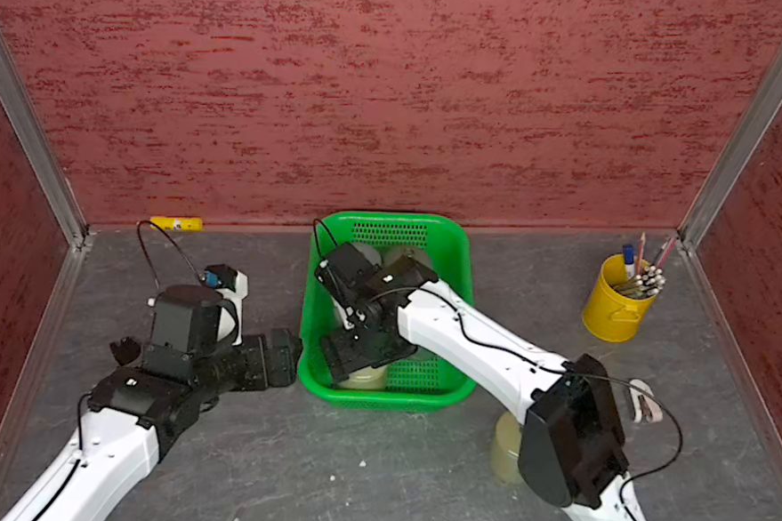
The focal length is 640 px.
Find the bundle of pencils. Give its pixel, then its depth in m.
(642, 279), 0.941 m
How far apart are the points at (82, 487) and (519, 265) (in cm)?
88.5
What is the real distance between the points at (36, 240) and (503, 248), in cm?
84.7
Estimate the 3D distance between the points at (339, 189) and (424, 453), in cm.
51.1
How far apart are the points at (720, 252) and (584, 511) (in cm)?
79.0
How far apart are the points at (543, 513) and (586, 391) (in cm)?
37.2
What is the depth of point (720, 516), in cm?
89.7
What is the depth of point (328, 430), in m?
0.971
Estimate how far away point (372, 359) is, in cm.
86.0
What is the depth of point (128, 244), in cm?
121.7
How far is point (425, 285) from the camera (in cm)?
69.8
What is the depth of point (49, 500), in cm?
47.8
